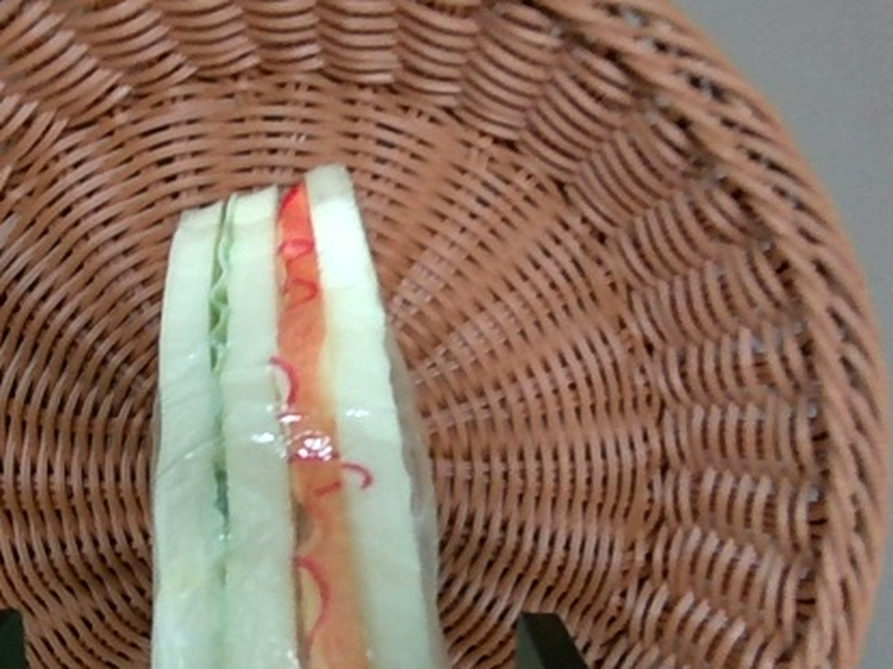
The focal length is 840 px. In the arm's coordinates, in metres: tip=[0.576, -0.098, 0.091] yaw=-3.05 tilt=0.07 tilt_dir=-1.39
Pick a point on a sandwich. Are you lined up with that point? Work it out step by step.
Sandwich: pixel (291, 541)
Where the gripper would land: (277, 624)
Offset right in the image: about 0.004 m
Offset up in the image: about 0.023 m
Image right, in the arm's axes = (cos(yaw), sin(yaw)) = (cos(-3.05), sin(-3.05)) = (-0.996, -0.091)
Image up, in the arm's axes = (-sin(yaw), cos(yaw)) = (0.091, -0.996)
Move = offset right * image right + offset up * image up = 0.004 * (-0.996, -0.091) + 0.023 * (0.091, -0.996) = (-0.002, -0.023) m
New position = tip + move = (0.576, -0.098) + (-0.002, -0.023) = (0.574, -0.121) m
Length of the move = sqrt((-0.002)^2 + (-0.023)^2) = 0.023 m
Lined up (within 0.02 m)? 0.023 >= 0.02, so no
